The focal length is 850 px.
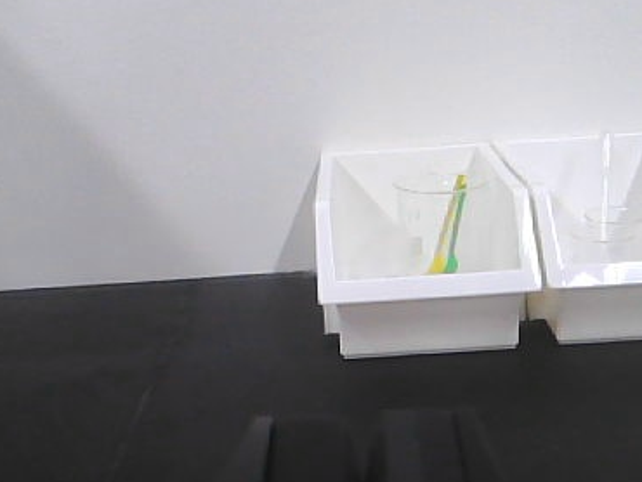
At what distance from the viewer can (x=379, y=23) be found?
756mm

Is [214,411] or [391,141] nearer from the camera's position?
[214,411]

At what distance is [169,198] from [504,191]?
0.324 m

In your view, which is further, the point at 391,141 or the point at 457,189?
the point at 391,141

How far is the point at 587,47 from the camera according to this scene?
76.0cm

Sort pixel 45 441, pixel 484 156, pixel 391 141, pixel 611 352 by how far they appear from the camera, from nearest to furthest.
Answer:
1. pixel 45 441
2. pixel 611 352
3. pixel 484 156
4. pixel 391 141

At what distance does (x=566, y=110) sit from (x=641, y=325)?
0.811 feet

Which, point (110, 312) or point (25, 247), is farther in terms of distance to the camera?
point (25, 247)

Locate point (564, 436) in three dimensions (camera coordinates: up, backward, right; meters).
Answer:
(-0.115, -0.497, 0.144)

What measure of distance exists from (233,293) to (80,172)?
180 mm

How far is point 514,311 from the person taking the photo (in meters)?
0.603

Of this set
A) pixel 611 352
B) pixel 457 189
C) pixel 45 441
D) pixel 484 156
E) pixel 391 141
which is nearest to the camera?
pixel 45 441

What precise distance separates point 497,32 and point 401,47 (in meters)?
0.085

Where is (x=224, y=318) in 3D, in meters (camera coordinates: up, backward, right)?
(-0.065, -0.718, -0.080)

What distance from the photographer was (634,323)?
0.607 metres

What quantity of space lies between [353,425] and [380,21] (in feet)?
1.255

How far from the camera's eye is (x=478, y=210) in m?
0.678

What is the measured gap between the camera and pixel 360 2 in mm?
751

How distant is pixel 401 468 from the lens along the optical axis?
0.096 m

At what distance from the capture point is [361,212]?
786 mm

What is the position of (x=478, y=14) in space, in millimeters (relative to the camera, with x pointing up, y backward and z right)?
(198, -753, 138)

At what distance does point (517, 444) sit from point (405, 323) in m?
0.140

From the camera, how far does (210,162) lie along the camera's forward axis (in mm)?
794
